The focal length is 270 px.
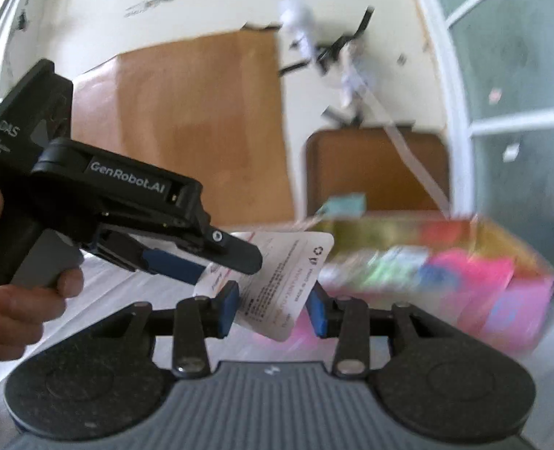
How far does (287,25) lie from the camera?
442mm

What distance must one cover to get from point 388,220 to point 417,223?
57mm

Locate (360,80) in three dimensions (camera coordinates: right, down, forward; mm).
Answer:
(173, -298, 474)

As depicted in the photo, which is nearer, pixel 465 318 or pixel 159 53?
pixel 465 318

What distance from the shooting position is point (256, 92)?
0.54m

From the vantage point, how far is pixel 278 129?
565 mm

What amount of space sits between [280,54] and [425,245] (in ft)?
1.70

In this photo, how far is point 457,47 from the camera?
0.41 metres

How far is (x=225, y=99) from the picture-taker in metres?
0.54

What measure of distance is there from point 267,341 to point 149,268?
13.5 centimetres

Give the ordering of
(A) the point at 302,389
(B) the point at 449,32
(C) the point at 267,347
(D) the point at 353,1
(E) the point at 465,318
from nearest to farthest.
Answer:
(A) the point at 302,389, (E) the point at 465,318, (C) the point at 267,347, (B) the point at 449,32, (D) the point at 353,1

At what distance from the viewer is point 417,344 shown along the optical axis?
0.193 feet

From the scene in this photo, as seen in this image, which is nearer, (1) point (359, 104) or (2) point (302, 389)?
(2) point (302, 389)

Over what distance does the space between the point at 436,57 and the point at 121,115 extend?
32.17 inches

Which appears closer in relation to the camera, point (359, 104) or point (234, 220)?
point (359, 104)

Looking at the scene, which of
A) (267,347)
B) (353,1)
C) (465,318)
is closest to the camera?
(465,318)

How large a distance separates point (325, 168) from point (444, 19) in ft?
1.66

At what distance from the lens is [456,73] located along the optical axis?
44.4 centimetres

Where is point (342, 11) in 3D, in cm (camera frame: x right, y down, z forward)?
(16.8, -52.8, 49.1)

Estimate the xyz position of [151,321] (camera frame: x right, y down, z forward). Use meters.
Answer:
(-0.040, 0.032, 0.076)

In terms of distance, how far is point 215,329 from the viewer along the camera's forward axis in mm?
87

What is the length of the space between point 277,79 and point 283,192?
0.857 ft

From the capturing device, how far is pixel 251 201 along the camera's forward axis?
0.60 meters
